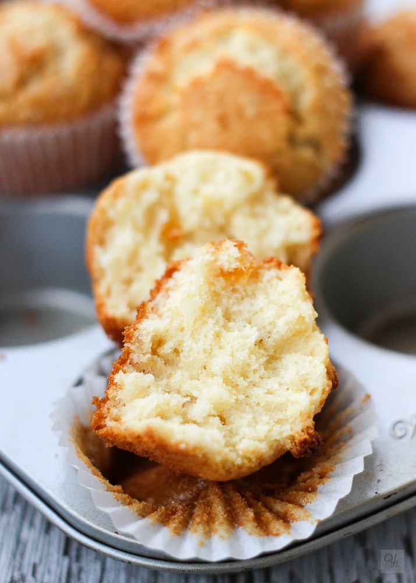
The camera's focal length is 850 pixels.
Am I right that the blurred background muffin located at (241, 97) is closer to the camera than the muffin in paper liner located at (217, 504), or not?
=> No.
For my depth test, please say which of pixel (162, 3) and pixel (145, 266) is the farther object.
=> Pixel (162, 3).
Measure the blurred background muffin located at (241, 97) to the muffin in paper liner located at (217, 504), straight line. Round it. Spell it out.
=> Fourteen centimetres.
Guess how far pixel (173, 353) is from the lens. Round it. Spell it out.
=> Twenty-one centimetres.
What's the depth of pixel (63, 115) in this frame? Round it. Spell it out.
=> Thirty-two centimetres.
